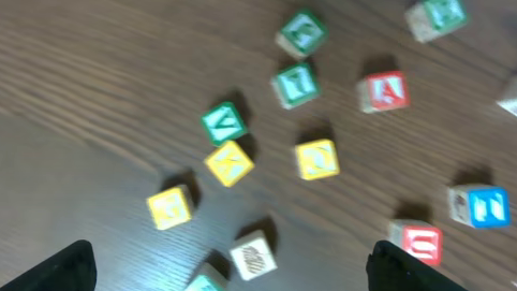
**Printed on a clear overhead transparency and flipped over, which side of the red-framed cube @ x=382, y=88 would the yellow cube @ x=230, y=164 show up on, right or left? Answer in JSON.**
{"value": "right"}

**If the image were flipped top to bottom before planning, on which side, right or left, would the red-framed cube @ x=382, y=88 appear? Answer in JSON.**
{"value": "right"}

